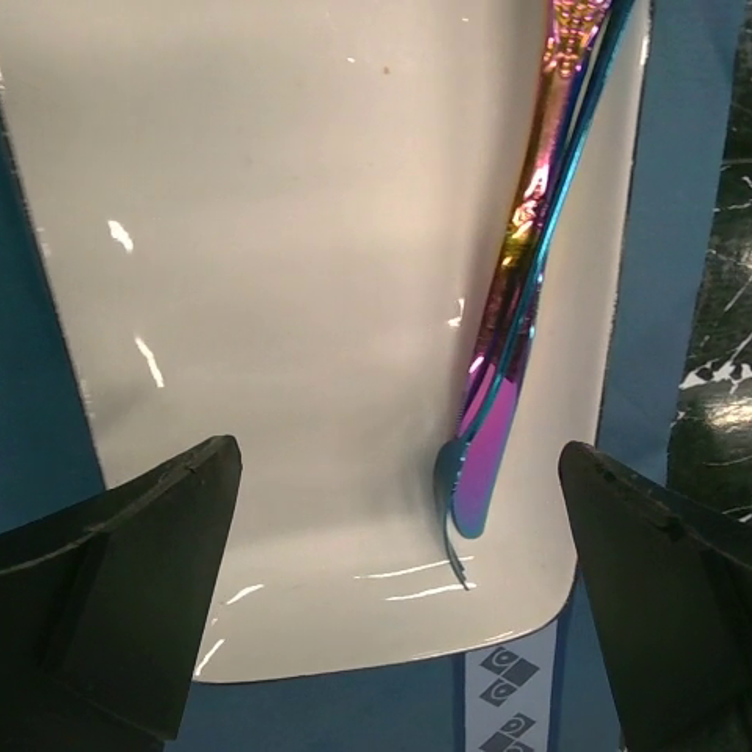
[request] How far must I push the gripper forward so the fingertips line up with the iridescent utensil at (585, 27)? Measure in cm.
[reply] 8.1 cm or so.
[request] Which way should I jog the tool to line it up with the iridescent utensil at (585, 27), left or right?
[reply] Right, that's it.
